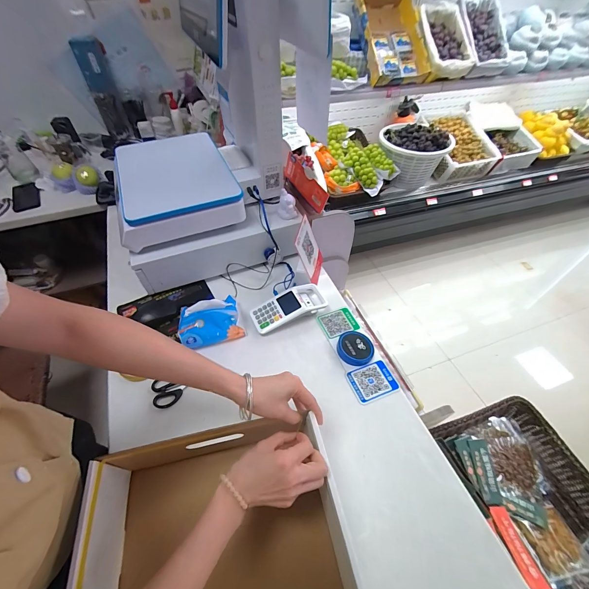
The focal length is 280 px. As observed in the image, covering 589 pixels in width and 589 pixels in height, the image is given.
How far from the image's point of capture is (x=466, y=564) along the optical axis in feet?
1.267

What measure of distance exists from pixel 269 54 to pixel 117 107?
2.560ft

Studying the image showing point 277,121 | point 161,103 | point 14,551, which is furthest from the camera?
point 161,103

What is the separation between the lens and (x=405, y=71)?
47.76 inches

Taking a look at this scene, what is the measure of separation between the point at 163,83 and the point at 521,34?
4.770 feet

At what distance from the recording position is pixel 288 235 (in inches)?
28.55

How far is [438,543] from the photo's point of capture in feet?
1.325

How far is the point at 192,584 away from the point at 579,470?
2.384ft

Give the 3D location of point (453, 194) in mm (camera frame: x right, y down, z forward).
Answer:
(846, -527, 1567)

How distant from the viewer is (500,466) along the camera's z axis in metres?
0.579

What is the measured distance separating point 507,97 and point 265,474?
7.316ft

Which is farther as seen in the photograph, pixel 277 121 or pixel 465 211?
pixel 465 211

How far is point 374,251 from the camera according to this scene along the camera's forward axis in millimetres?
1858

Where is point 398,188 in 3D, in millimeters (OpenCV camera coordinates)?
(561, -569, 1590)

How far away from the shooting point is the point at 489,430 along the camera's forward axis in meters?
0.624

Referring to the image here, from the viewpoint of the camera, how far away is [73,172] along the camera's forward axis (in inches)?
33.61

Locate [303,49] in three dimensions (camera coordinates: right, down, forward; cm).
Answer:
(1.5, -44.8, 54.7)

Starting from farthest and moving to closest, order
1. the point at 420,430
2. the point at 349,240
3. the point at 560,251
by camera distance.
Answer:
the point at 560,251, the point at 349,240, the point at 420,430

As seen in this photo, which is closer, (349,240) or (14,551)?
(14,551)

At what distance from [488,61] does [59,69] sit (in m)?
1.551

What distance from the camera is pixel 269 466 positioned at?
337 millimetres

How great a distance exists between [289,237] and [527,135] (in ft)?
5.437

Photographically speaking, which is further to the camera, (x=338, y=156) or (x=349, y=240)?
(x=338, y=156)
